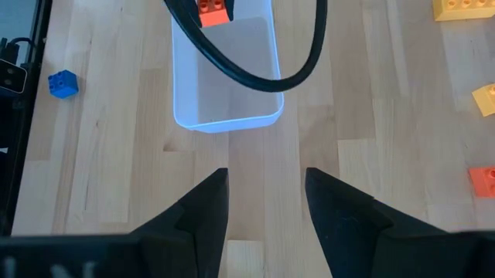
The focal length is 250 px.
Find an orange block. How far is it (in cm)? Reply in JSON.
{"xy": [482, 174], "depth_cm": 27.5}
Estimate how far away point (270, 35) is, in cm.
36.4
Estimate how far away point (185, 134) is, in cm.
35.6
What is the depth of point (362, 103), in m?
0.33
